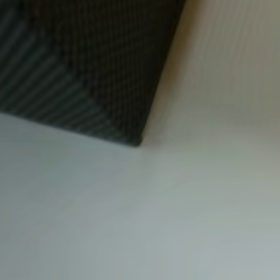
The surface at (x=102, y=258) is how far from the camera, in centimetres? Close to 22.9 cm.
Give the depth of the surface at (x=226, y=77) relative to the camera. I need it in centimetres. The camera is 23.5 cm from the surface at (x=226, y=77).
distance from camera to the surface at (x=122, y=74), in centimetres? Maybe 20.6 cm.
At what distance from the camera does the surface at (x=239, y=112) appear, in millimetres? It's roughly 232 mm from the lens.
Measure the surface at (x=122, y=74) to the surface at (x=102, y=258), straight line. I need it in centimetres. Somewhere around 5.3 cm.
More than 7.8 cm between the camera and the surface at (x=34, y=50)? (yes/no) yes
